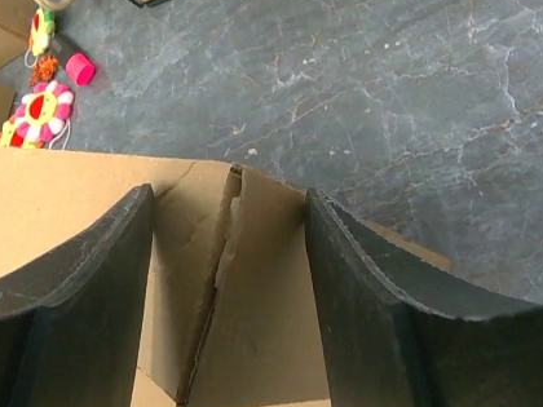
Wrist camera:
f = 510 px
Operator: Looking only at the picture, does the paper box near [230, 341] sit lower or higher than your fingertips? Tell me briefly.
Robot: The paper box near [230, 341] is lower in the picture.
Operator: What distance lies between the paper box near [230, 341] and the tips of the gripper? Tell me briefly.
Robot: The paper box near [230, 341] sits 4.0 centimetres from the gripper's fingertips.
